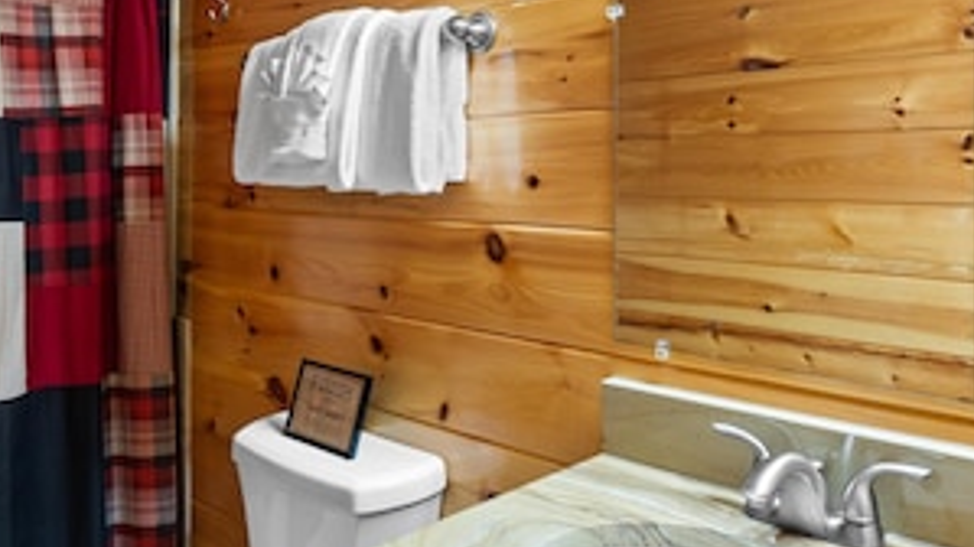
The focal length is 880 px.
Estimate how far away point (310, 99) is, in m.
1.44
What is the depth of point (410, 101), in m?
1.38
